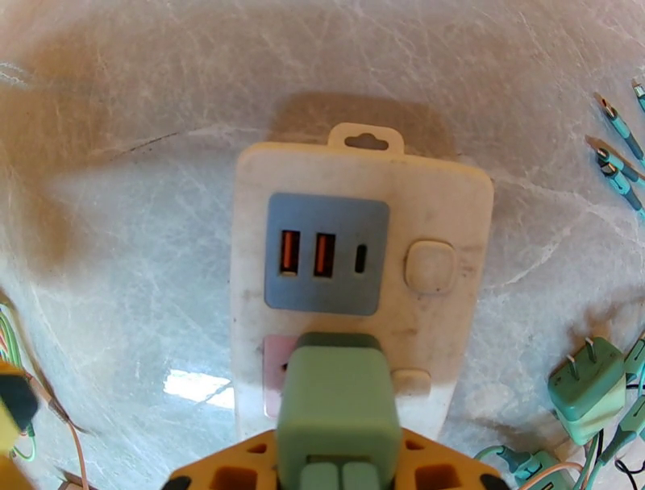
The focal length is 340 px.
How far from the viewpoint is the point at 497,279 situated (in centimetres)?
12.7

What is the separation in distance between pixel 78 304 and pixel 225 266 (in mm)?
91

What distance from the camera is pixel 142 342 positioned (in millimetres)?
138

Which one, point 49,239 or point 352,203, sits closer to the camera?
point 352,203

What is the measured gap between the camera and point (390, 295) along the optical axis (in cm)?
9.6

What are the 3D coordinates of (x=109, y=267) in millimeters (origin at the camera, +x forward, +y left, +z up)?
(130, 102, -2)

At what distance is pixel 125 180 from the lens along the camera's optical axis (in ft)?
0.40

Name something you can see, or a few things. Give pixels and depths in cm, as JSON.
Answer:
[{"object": "pink outlet", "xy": [278, 355], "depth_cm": 10.2}, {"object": "boxy pale-green plug", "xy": [339, 396], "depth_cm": 7.1}]

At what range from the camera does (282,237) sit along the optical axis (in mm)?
93

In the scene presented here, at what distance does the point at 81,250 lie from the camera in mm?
128

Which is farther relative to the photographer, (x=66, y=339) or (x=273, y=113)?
(x=66, y=339)

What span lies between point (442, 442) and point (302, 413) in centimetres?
11.9

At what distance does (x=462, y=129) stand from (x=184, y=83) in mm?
111

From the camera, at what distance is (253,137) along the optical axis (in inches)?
4.60

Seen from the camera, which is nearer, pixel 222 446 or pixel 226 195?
pixel 226 195

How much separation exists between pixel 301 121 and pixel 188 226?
0.06 metres

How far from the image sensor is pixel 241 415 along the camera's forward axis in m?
0.11

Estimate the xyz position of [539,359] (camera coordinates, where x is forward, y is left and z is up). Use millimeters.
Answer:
(136, -100, -46)
